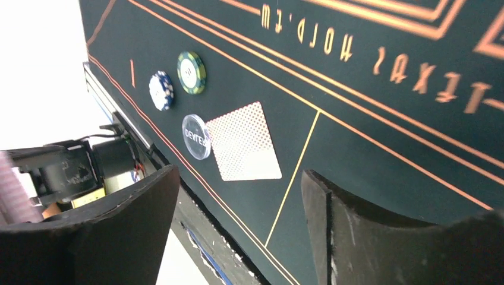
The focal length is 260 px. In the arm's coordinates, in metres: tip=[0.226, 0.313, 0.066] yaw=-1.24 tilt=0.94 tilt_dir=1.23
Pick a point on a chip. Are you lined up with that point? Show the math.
Chip: at (191, 72)
Where the gripper would land if lowered vertically: (295, 148)
Error right in the picture ≈ -0.120 m
Error up in the picture ≈ 0.047 m
Picture right, in the arm's axes = (cos(yaw), sin(yaw)) = (cos(-1.24), sin(-1.24)) = (0.325, -0.946)
Picture up, in the arm's axes = (-sin(yaw), cos(yaw)) = (0.946, 0.325)
Move = error right · picture right + error up · picture up = -0.120 · (0.325, -0.946) + 0.047 · (0.946, 0.325) = (0.005, 0.129) m
Target = tip + move = (0.226, 0.313) + (0.005, 0.129) = (0.231, 0.442) m
Distance to move = √(0.005² + 0.129²) = 0.129 m
Lined up (within 0.02 m)? 0.129 ≥ 0.02, so no
